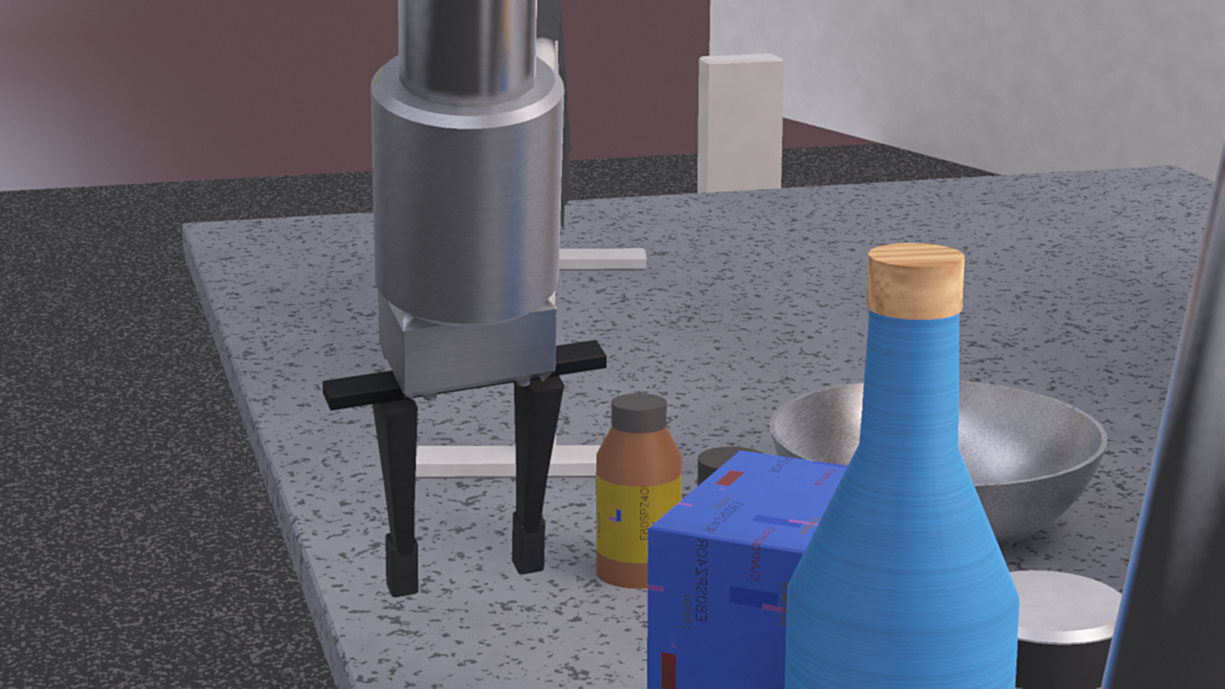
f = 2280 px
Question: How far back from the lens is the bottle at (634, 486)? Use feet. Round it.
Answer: The bottle at (634, 486) sits about 4 feet away.

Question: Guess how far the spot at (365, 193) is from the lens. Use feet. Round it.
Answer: Depth: 17 feet.

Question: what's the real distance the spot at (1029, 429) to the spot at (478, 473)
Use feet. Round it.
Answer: About 1 foot, straight-line.

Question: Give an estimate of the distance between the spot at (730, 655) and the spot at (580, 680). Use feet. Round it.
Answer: Close to 1 foot.

